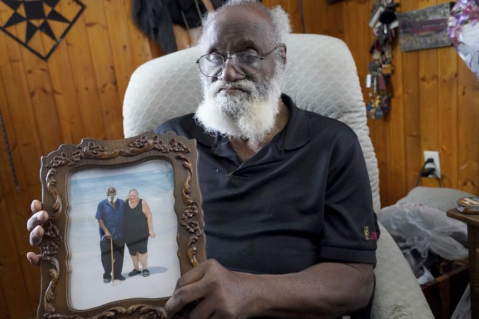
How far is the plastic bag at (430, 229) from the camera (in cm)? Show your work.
Endpoints: (378, 214), (468, 253)
Actual span: about 39.2 cm
Span in the image = sqrt((468 - 378)^2 + (253 - 214)^2) = 98 px
Focal length: about 400 px
Distance = focal length * actual span / span in the image = 400 * 39.2 / 98 = 160.0 cm
